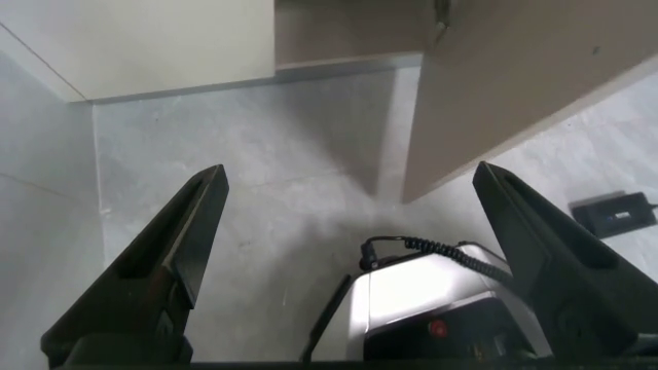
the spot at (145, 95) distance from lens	0.77 meters
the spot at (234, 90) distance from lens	0.83 meters
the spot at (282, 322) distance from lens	0.72 meters
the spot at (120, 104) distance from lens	0.77 meters
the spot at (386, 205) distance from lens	0.83 meters
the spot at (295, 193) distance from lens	0.80 meters
